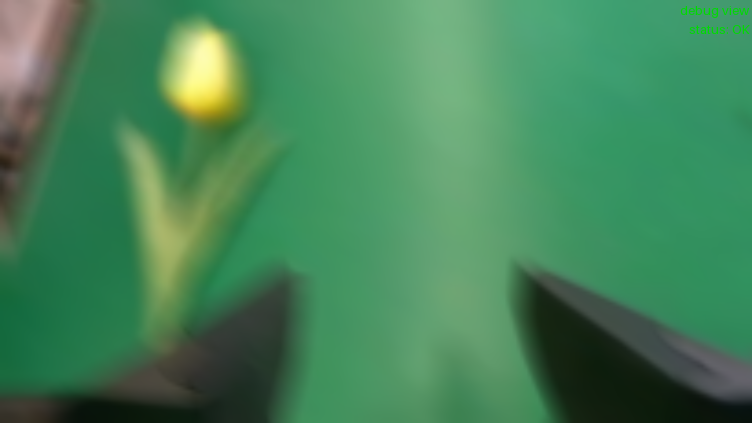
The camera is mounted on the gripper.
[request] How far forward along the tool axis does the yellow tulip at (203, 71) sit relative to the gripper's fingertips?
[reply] 17cm.
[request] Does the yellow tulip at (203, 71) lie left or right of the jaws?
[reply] Left.
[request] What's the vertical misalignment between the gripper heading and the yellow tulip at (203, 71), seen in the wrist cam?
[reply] 4cm up.
